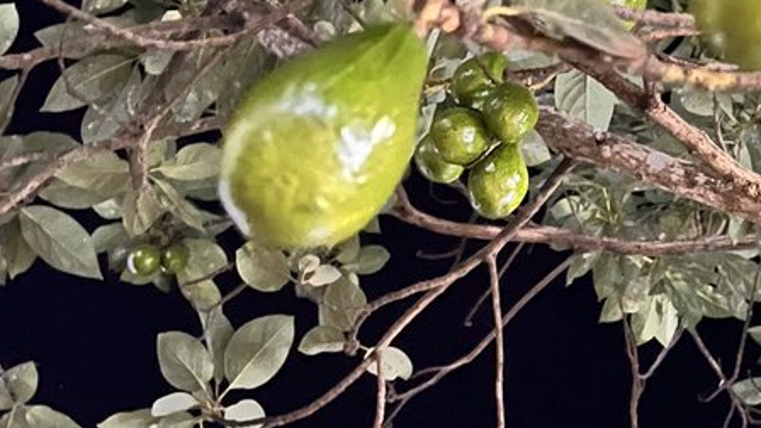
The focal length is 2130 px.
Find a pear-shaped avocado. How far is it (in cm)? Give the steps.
Pixel: (325, 140)
Opposite edges: (247, 233), (411, 31)
Size in the image = √((411 - 247)² + (233 - 31)²) = 260 px
Real size ≈ 9.9 cm
Distance = focal length · real size / size in the image = 2130 · 9.9 / 260 = 81.1 cm
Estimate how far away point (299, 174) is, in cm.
79.7
